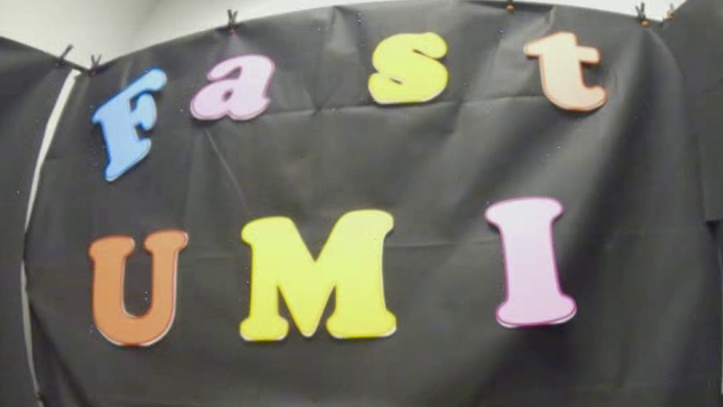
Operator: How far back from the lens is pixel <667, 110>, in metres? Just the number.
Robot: 0.889
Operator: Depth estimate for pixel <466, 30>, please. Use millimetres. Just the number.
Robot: 1086
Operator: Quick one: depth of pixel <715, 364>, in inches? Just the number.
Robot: 25.5
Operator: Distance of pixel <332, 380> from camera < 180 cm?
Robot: yes
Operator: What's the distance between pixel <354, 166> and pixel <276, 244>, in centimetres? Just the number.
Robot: 26.2
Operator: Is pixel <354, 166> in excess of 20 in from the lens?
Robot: yes
